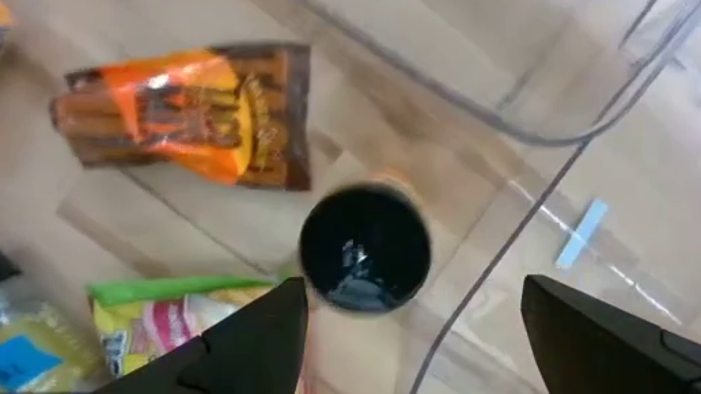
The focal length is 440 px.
As seen in this image, should the gripper go up or down to move away from the small bottle at column 27, row 352?
Up.

Which side should the gripper move toward to increase its distance from the small bottle at column 27, row 352?
Right.

